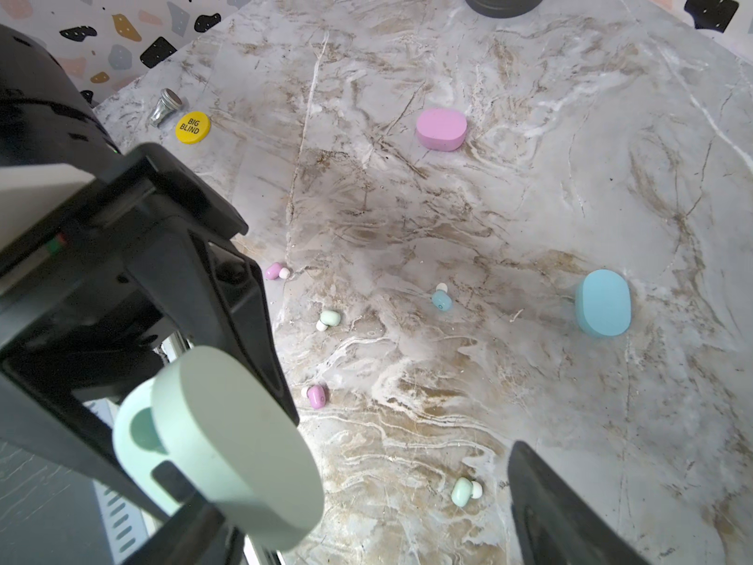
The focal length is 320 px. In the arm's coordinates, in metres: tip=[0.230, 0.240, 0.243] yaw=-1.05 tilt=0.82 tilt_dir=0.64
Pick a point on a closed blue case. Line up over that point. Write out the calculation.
Closed blue case: at (603, 303)
Where the gripper would land: (415, 423)
Gap right in the image ≈ 0.176 m
Gap up in the image ≈ 0.098 m
Image right, in the arm's axes = (cos(yaw), sin(yaw)) = (cos(-1.05), sin(-1.05)) = (0.498, -0.867)
Image up, in the arm's axes = (-sin(yaw), cos(yaw)) = (0.867, 0.498)
Move = gap right * image right + gap up * image up = 0.176 * (0.498, -0.867) + 0.098 * (0.867, 0.498) = (0.173, -0.104) m
Target = tip + move = (0.230, 0.240) + (0.173, -0.104) = (0.403, 0.136) m
Length of the move = sqrt(0.173^2 + (-0.104)^2) = 0.202 m
Lined up to begin with (within 0.02 m)? 0.202 >= 0.02, so no
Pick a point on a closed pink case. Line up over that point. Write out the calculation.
Closed pink case: at (443, 129)
Where the gripper would land: (415, 423)
Gap right in the image ≈ 0.042 m
Gap up in the image ≈ 0.298 m
Image right, in the arm's axes = (cos(yaw), sin(yaw)) = (cos(-1.05), sin(-1.05)) = (0.498, -0.867)
Image up, in the arm's axes = (-sin(yaw), cos(yaw)) = (0.867, 0.498)
Move = gap right * image right + gap up * image up = 0.042 * (0.498, -0.867) + 0.298 * (0.867, 0.498) = (0.279, 0.112) m
Target = tip + move = (0.230, 0.240) + (0.279, 0.112) = (0.509, 0.352) m
Length of the move = sqrt(0.279^2 + 0.112^2) = 0.301 m
Lined up to begin with (within 0.02 m)? 0.301 >= 0.02, so no
